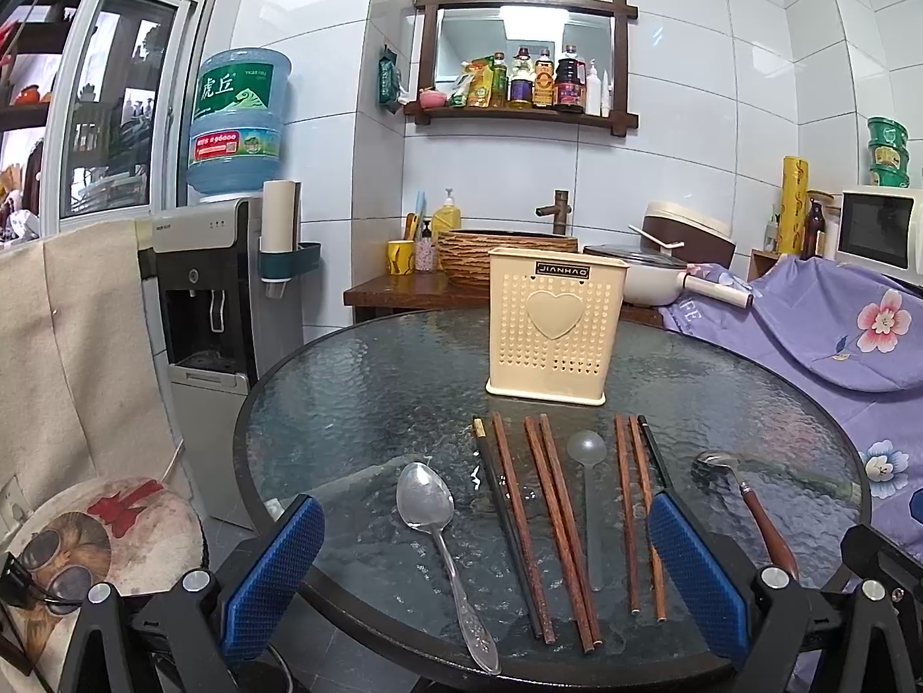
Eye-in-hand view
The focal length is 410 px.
Report the depth value at the black chopstick.
A) 43.3 cm
B) 15.5 cm
C) 25.9 cm
Answer:
C)
In this image, which is closer: the metal spoon @ [437, 532] or the cream holder?
A) the metal spoon
B) the cream holder
Answer:
A)
i need the depth for the wooden-handled spoon @ [756, 512]
A) 11.6 cm
B) 35.6 cm
C) 16.8 cm
D) 24.5 cm
Answer:
D)
